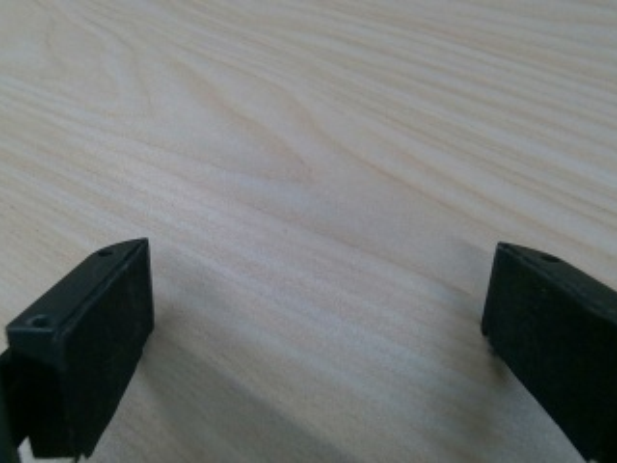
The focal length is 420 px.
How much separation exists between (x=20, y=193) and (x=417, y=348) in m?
0.117

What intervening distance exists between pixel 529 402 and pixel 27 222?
13.6 cm

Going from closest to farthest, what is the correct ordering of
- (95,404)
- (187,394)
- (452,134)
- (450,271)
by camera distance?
1. (95,404)
2. (187,394)
3. (450,271)
4. (452,134)

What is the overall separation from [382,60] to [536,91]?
0.175 ft

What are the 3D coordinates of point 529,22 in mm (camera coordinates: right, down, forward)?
(84, -80, 166)

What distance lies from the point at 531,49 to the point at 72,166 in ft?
0.539

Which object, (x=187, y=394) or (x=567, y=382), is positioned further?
(x=187, y=394)

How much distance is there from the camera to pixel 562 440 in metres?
0.096

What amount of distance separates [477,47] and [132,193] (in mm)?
133

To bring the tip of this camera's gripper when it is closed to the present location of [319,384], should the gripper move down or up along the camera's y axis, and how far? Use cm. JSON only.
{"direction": "down", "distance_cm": 2.9}

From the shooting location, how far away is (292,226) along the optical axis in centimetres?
11.7

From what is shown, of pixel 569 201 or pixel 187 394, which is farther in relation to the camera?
pixel 569 201

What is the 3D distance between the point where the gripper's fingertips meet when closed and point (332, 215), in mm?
15

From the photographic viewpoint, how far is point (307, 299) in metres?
0.107

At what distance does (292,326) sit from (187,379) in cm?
2.7

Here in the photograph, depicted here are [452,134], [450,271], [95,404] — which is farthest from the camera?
[452,134]

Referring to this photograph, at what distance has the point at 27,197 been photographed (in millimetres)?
115

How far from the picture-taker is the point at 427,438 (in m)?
0.094

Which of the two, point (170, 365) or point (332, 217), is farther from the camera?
point (332, 217)

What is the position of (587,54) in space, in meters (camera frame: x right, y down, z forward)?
(0.101, -0.064, 0.159)

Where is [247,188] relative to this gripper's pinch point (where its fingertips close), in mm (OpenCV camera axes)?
(-18, -19, 9)

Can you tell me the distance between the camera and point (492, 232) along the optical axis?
12.1 centimetres

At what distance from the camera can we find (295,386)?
97 millimetres

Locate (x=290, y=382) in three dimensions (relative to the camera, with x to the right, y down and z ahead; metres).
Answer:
(-0.004, 0.035, 0.097)

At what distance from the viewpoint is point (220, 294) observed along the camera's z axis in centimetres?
10.6

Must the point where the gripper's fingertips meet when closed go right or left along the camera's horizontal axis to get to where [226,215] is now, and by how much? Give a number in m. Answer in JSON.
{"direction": "left", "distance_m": 0.023}

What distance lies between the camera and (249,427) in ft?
0.301
